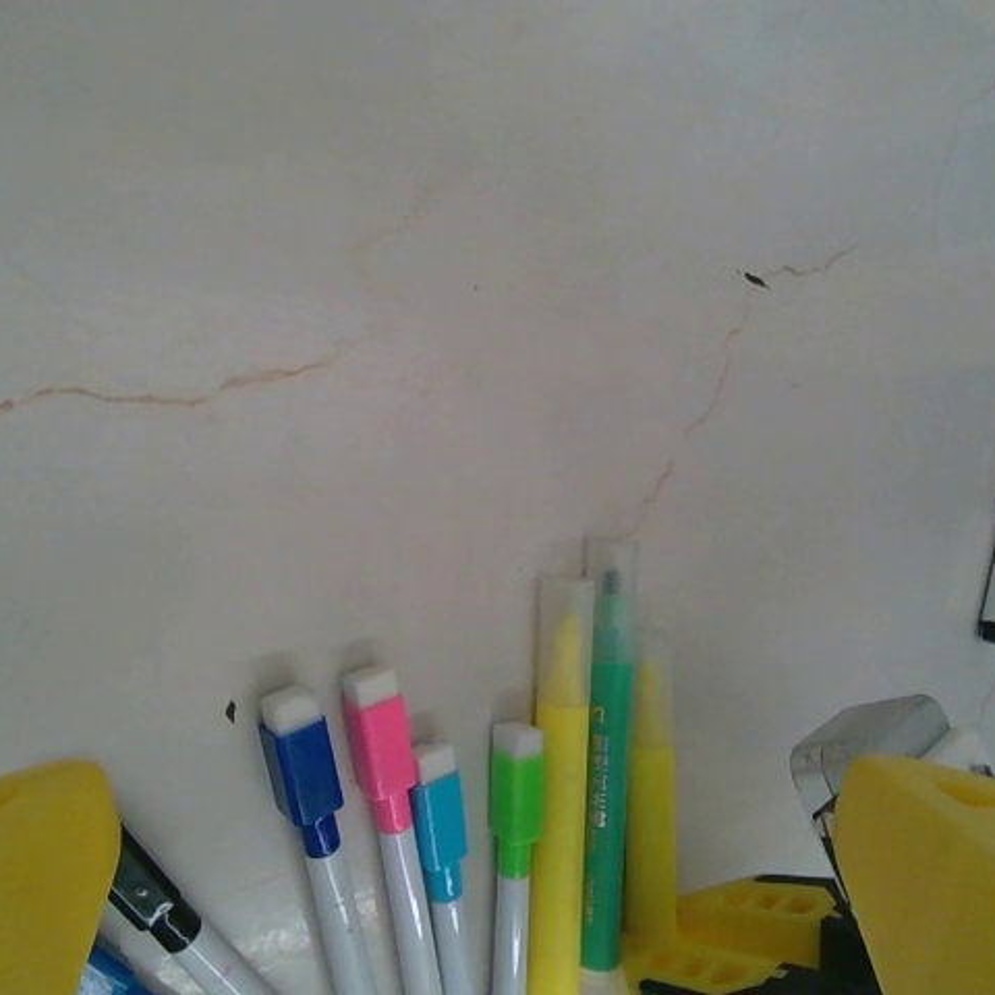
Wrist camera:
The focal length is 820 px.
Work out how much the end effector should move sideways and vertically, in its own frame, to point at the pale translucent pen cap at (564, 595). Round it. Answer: 1 inch to the right; 2 inches down
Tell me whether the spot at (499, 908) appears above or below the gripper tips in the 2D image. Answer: below
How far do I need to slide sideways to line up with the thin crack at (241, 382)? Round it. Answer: 2 inches to the left
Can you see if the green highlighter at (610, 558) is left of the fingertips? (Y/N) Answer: N
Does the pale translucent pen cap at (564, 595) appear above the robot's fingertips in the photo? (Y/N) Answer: Y
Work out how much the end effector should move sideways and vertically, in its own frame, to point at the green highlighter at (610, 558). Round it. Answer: 2 inches to the right, 2 inches down
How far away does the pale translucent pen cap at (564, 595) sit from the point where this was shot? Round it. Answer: 9 inches
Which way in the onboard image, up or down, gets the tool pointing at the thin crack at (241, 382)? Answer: up
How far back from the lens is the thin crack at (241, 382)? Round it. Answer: 7 inches
